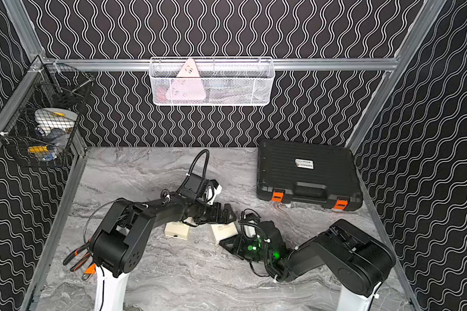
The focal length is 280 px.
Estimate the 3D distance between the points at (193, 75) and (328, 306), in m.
0.818
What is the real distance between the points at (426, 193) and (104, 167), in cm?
111.9
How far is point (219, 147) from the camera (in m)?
1.263
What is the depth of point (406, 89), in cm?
93.5
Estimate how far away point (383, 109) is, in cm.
105.3
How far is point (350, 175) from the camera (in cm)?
105.5
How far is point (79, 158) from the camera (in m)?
1.270
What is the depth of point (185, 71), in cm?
90.2
